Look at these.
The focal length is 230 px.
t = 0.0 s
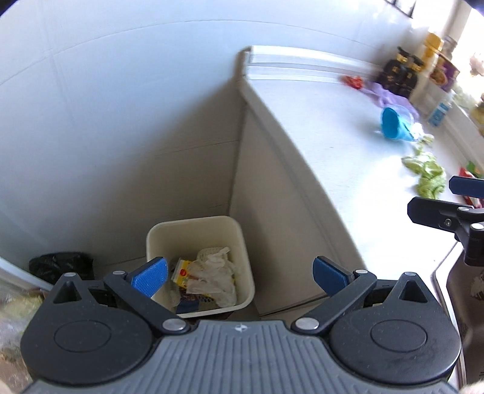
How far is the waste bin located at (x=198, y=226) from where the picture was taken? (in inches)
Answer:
19.9
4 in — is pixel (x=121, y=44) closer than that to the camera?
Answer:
no
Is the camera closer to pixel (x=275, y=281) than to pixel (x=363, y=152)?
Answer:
no
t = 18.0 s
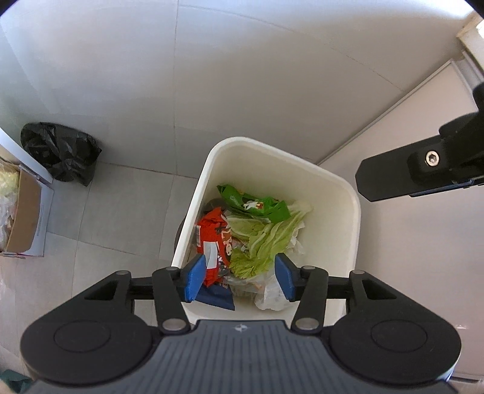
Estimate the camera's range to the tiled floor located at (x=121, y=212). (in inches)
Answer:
25.4
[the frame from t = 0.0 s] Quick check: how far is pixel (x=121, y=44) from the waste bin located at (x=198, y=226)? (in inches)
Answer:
15.9
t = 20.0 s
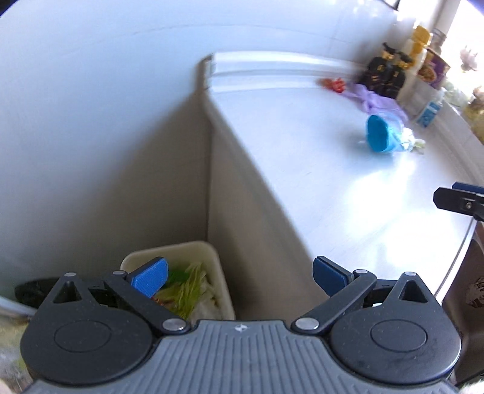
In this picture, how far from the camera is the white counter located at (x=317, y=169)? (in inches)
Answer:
10.3
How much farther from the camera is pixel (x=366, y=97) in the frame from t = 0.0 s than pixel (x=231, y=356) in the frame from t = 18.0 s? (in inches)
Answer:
14.1
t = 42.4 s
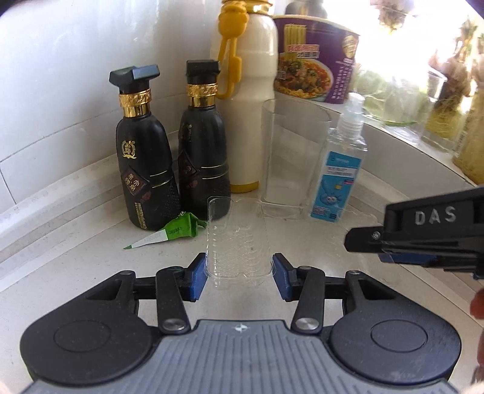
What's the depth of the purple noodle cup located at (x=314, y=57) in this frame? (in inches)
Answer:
8.1
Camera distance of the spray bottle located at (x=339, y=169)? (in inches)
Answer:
7.5
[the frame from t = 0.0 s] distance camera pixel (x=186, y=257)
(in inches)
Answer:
24.3
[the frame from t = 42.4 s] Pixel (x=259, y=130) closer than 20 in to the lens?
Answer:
yes
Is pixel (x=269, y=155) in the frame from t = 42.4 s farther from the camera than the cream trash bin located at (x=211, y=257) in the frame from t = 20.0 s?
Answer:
no
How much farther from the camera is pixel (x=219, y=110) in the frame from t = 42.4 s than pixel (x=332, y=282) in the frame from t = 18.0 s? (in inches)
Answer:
4.2
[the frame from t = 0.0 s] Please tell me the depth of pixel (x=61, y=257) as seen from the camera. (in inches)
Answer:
23.4
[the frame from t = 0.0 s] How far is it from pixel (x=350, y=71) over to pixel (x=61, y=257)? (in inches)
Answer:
41.3
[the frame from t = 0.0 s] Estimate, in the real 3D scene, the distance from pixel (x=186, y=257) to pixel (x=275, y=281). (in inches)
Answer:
10.4
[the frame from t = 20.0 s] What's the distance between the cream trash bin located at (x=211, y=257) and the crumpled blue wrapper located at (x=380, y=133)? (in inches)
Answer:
15.6
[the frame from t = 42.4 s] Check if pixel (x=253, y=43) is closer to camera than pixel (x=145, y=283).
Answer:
no
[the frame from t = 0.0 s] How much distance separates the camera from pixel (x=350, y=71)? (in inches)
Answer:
16.2
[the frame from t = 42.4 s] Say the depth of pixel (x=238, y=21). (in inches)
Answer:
5.5
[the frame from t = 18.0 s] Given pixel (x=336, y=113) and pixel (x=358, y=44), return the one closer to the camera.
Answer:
pixel (x=358, y=44)
